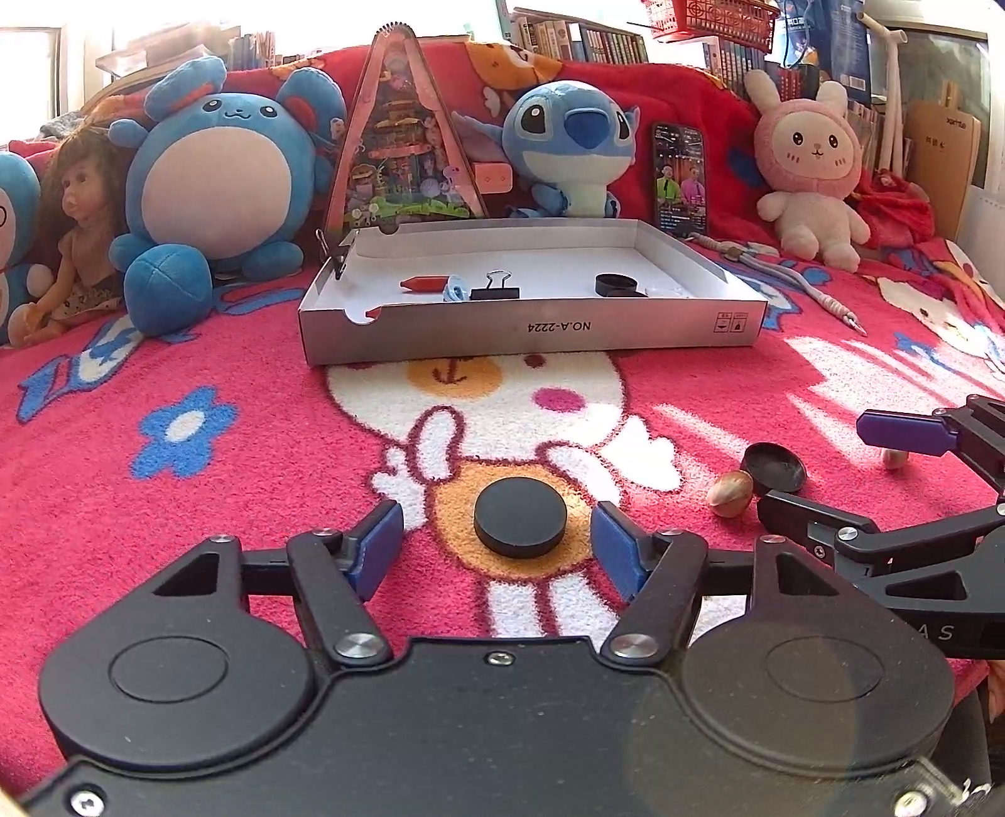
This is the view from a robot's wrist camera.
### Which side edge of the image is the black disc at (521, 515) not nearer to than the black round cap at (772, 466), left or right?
right

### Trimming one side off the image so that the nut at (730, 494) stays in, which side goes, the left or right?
left

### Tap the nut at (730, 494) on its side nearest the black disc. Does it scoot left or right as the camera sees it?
right

